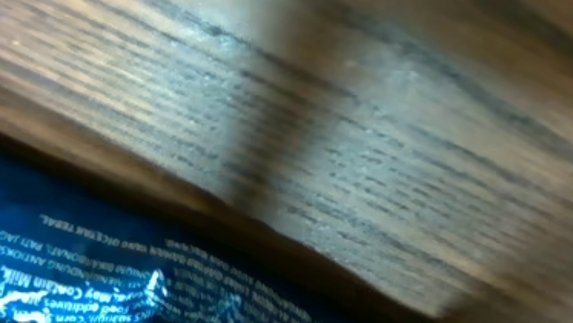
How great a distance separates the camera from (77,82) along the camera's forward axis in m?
0.074

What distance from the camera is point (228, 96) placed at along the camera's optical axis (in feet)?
0.220

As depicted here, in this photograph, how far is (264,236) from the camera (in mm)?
86

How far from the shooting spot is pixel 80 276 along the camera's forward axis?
0.281 ft

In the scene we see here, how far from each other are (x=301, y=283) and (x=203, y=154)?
0.109 ft

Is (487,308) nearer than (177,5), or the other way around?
(177,5)

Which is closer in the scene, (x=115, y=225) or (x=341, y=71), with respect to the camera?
(x=341, y=71)

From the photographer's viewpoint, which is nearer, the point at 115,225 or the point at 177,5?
the point at 177,5

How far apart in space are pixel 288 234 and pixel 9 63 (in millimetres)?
51

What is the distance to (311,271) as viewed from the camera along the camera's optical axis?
0.295 feet

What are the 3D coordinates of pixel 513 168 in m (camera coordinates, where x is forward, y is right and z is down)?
(0.061, 0.028, 0.001)

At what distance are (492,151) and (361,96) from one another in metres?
0.017

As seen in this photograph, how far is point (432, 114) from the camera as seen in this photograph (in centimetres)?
5.9

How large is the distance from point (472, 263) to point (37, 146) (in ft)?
0.249

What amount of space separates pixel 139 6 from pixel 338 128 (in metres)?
0.029

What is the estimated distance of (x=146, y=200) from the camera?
90 mm

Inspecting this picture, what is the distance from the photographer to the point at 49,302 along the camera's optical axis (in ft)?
0.282

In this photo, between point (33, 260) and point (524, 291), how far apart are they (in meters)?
0.081

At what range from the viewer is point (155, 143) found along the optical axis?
78mm

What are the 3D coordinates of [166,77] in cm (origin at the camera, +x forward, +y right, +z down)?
(6.8, -1.6, -1.1)

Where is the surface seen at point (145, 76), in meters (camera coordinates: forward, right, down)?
(0.069, -0.019, -0.012)
